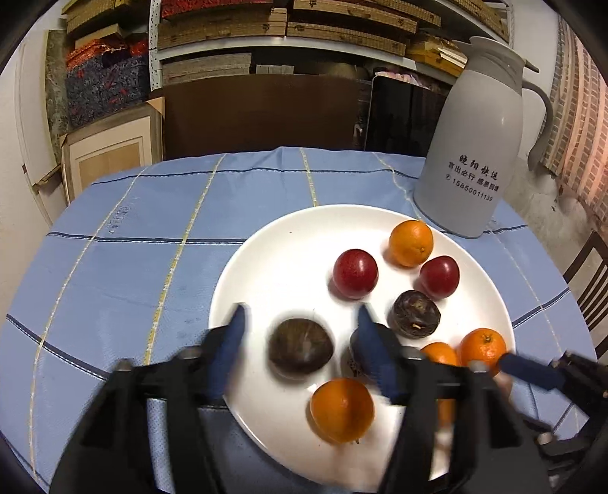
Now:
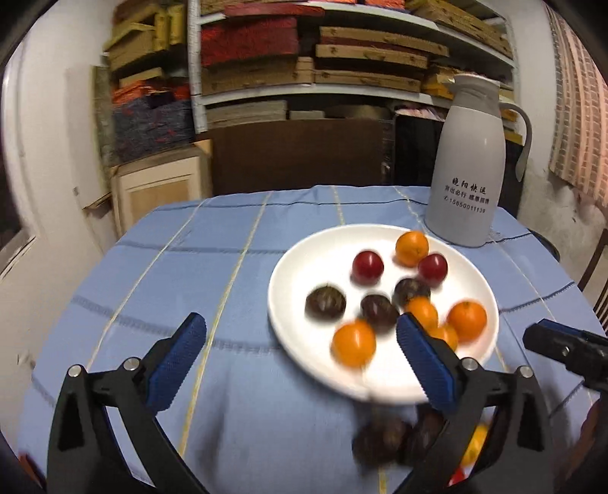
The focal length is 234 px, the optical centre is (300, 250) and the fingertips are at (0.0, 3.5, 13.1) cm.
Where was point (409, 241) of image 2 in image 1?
[410, 235]
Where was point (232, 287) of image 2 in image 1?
[167, 296]
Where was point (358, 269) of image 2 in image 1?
[344, 278]
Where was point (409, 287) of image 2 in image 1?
[413, 307]
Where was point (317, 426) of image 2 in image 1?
out of view
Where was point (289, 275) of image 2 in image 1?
[244, 280]
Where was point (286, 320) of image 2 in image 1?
[242, 382]
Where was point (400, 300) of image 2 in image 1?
[403, 327]
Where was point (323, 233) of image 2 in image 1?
[292, 217]
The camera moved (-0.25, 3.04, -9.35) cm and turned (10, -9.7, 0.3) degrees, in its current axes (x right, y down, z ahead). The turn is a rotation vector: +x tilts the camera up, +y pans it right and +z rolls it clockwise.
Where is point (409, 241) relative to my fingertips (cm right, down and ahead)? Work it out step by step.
Same point in image 1: (410, 235)
Lens distortion: small
With the camera's turn undone = (410, 235) rotated by (-10, 9.7, -0.3) degrees = (464, 276)
Disparity in x = 464 − 409 = 55 px
Pixels from centre = 464 − 300 = 164 px
Depth = (focal length × move right − pixels from centre × move ahead) / disparity = (234 × (-0.25) − 164 × (-9.35)) / 55 = (-58.5 − (-1533.4)) / 55 = 1474.9 / 55 = 26.8 cm
Right of the camera ≈ 13.6 cm
Down from the camera ≈ -1.1 cm
Offset = (right, down, depth) − fingertips = (13.6, -1.1, 26.8) − (0.0, 3.5, 13.1) = (13.6, -4.6, 13.7) cm
Between the fingers? no
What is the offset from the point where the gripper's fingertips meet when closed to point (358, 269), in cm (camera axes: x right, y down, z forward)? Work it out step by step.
Same point in image 1: (344, 278)
Lens distortion: small
With the camera's turn undone = (344, 278) rotated by (-10, 9.7, -0.3) degrees = (390, 323)
Disparity in y = 323 − 269 = 54 px
Pixels from centre = 323 − 250 = 73 px
Depth = (focal length × move down − pixels from centre × move ahead) / disparity = (234 × 3.04 − 73 × (-9.35)) / 54 = (711.36 − (-682.55)) / 54 = 1393.91 / 54 = 25.8 cm
Right of the camera ≈ 6.6 cm
Down from the camera ≈ 2.2 cm
Offset = (right, down, depth) − fingertips = (6.6, 2.2, 25.8) − (0.0, 3.5, 13.1) = (6.6, -1.3, 12.7) cm
Between the fingers? no
